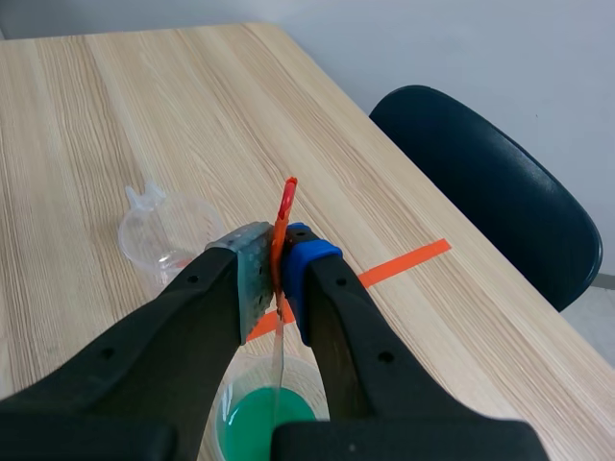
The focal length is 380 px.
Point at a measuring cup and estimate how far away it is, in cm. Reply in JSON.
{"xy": [165, 230], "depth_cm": 41.7}
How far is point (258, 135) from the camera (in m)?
0.590
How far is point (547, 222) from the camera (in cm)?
50.2
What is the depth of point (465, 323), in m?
0.434
